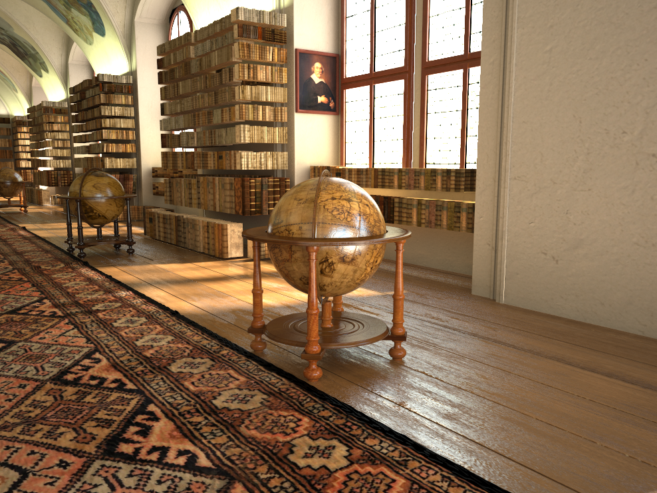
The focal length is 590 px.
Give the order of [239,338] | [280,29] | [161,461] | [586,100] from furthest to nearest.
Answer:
[280,29], [586,100], [239,338], [161,461]

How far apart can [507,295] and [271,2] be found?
250 inches

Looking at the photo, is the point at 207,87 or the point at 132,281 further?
the point at 207,87

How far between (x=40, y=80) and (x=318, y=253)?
24616 mm

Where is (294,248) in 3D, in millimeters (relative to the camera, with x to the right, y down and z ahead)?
(-239, 14, 4106)

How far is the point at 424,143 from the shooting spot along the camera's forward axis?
8459 millimetres

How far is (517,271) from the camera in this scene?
20.3 ft

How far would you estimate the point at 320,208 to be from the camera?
4081 millimetres

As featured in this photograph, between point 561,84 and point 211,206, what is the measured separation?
6.39 m

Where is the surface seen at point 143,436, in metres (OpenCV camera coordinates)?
(-1.00, 1.02, 3.15)

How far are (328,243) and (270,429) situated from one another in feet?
4.08

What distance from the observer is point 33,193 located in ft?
75.4

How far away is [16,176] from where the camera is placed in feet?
61.0

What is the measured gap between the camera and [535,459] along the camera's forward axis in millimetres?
2971

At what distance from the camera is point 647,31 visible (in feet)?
16.3

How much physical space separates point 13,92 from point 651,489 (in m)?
33.3

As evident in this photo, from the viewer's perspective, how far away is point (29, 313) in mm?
5831

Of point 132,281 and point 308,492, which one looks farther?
point 132,281

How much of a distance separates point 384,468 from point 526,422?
1.05 m

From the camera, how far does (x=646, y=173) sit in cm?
505

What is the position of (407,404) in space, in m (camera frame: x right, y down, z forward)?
(0.50, 0.98, 3.66)

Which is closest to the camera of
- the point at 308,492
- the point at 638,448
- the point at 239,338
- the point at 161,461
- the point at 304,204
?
the point at 308,492

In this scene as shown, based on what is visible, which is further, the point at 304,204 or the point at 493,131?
the point at 493,131
